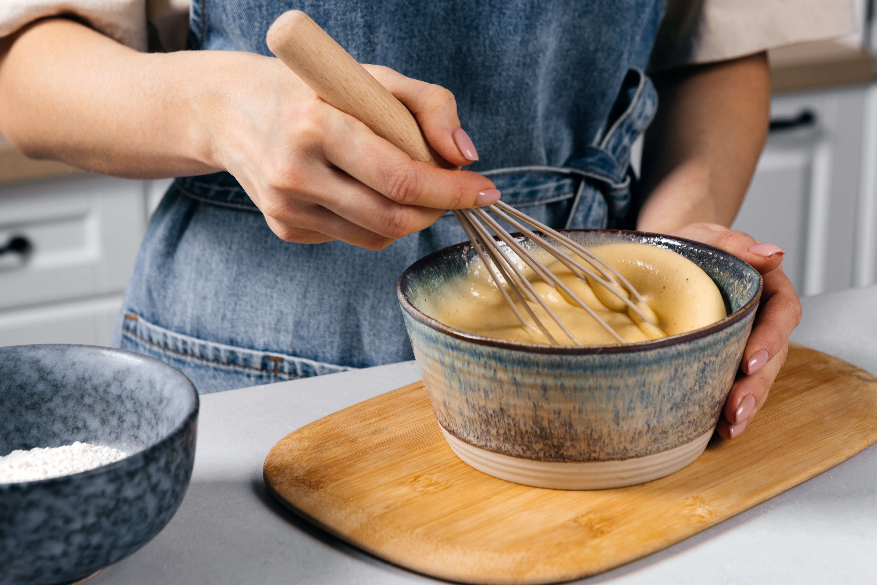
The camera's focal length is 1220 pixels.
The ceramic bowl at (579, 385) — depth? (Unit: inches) 21.4
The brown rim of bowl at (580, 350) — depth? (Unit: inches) 21.1
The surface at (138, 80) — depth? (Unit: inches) 28.1
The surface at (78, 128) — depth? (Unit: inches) 30.1
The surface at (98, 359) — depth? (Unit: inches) 22.5
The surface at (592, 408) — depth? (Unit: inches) 21.6
